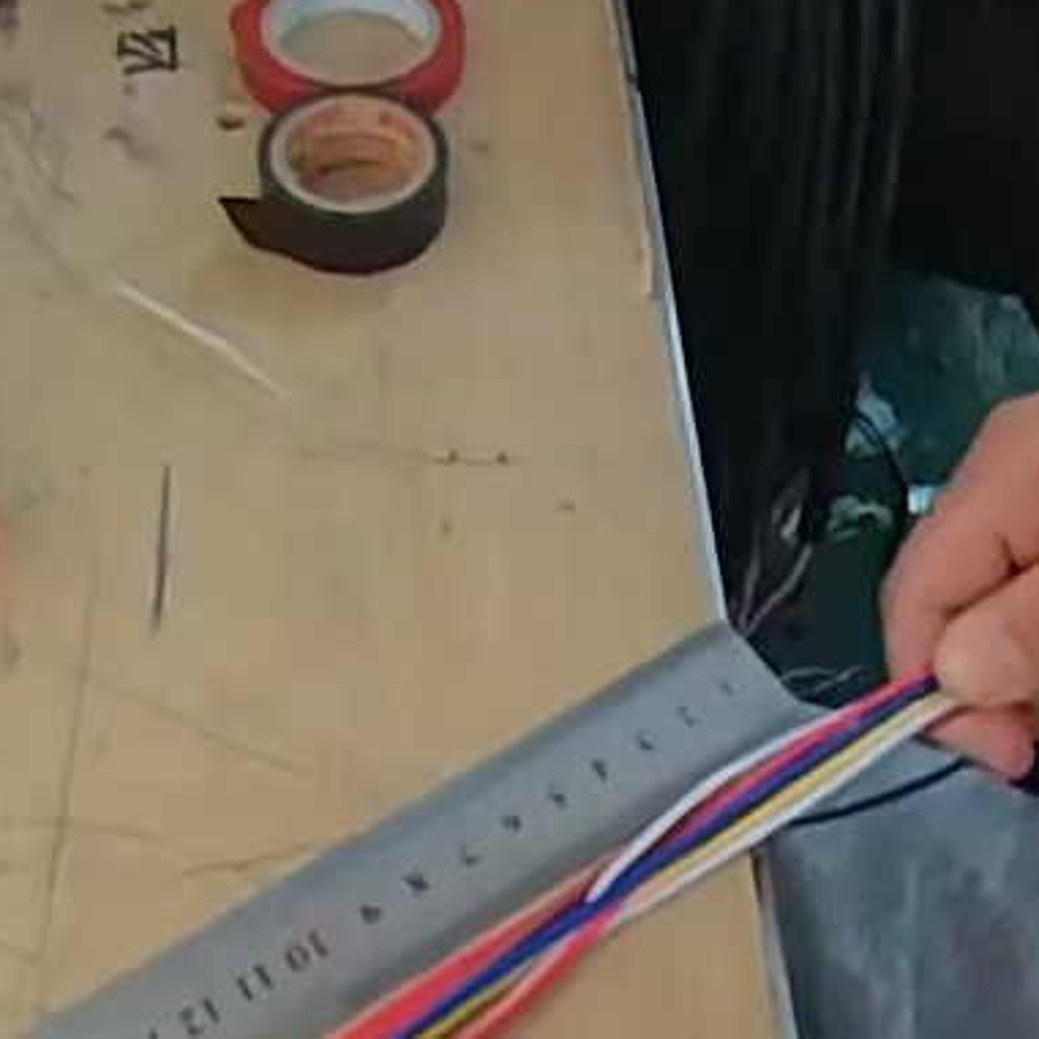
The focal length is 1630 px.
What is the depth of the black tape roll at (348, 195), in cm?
36.7
